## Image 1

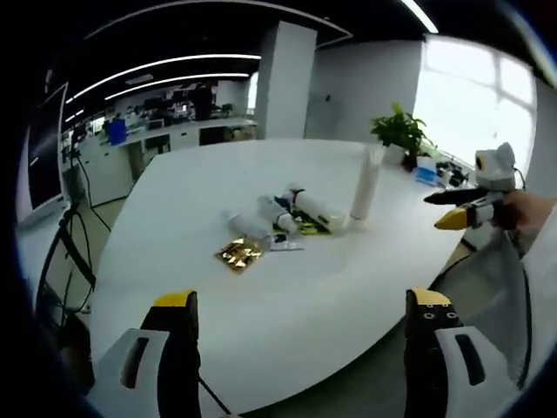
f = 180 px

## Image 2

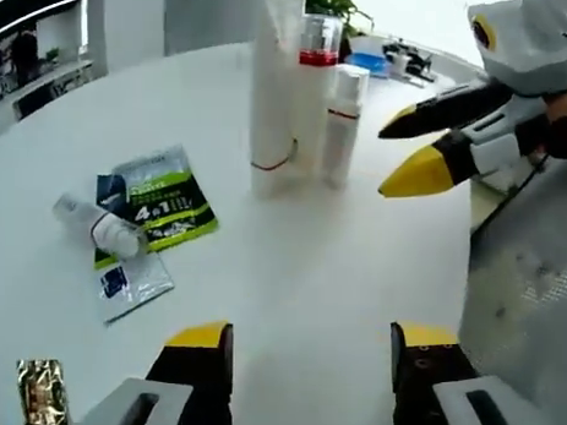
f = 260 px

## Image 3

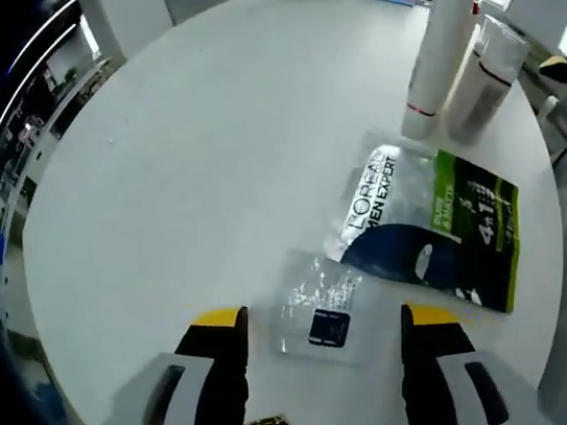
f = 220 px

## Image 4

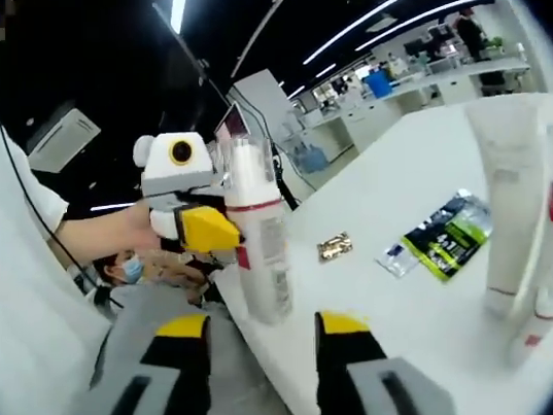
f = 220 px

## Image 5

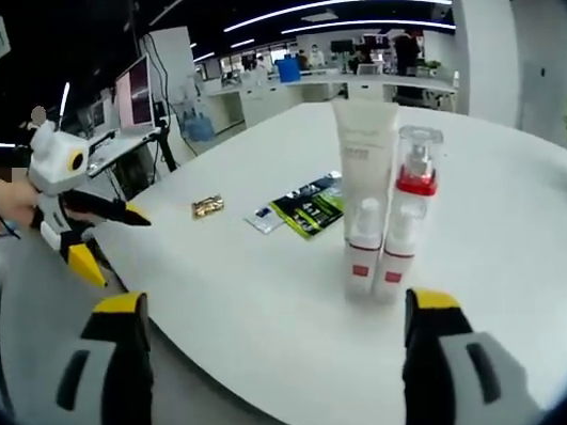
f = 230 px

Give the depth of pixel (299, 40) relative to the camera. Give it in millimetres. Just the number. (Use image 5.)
4201
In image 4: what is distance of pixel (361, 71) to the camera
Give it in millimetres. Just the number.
4263
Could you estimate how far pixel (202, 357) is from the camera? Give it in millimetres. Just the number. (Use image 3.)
66
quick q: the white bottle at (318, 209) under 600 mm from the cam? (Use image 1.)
Yes
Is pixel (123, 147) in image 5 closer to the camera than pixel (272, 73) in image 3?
No
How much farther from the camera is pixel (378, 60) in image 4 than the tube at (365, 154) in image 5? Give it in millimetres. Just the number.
3716
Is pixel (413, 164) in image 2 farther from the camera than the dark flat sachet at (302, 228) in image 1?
No
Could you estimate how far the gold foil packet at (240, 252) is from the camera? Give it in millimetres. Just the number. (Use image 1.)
302
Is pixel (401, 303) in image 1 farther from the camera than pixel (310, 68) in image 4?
No
